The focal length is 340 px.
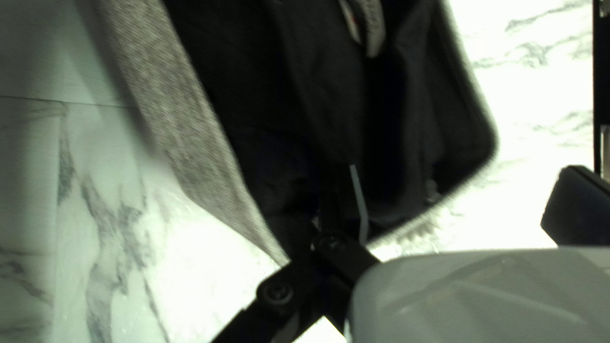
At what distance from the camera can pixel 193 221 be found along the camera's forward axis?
29.1 centimetres

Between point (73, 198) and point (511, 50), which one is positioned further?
point (511, 50)

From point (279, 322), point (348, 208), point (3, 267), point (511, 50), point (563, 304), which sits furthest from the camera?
point (511, 50)

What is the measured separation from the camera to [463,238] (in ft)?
1.284

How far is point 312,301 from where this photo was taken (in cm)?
9.7

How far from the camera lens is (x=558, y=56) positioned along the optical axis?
1.480 ft

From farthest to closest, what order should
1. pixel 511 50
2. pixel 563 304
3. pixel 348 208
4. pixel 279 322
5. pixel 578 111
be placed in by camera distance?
pixel 578 111 → pixel 511 50 → pixel 348 208 → pixel 279 322 → pixel 563 304

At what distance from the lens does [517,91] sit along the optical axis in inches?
16.70

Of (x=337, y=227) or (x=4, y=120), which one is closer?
(x=337, y=227)

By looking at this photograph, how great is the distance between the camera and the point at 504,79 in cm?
41.8

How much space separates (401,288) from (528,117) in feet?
1.490

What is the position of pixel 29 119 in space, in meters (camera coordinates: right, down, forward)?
(-0.205, -0.044, 0.252)

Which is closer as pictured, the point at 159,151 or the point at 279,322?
the point at 279,322

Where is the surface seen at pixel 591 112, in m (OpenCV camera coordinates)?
(0.392, -0.092, 0.470)

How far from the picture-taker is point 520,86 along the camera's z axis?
42.7cm

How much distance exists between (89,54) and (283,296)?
27.2 centimetres

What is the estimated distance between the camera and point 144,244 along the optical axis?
10.93 inches

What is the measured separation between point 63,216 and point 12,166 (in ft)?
0.161

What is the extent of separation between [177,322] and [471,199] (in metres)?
0.333

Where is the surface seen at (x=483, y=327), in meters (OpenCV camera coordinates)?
(0.032, 0.027, 0.062)

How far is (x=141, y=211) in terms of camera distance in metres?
0.278

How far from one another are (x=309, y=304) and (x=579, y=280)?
0.063 m

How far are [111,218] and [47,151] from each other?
0.221 ft
